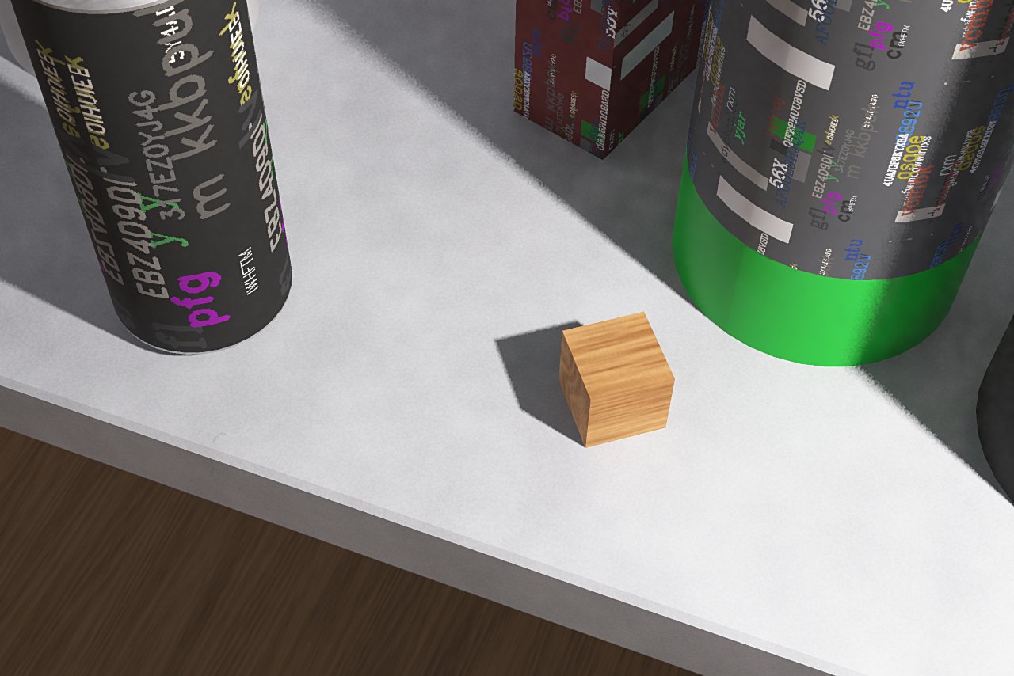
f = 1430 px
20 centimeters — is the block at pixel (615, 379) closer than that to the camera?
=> Nope
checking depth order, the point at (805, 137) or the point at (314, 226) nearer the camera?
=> The point at (805, 137)
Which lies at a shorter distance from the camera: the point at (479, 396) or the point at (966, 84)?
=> The point at (966, 84)
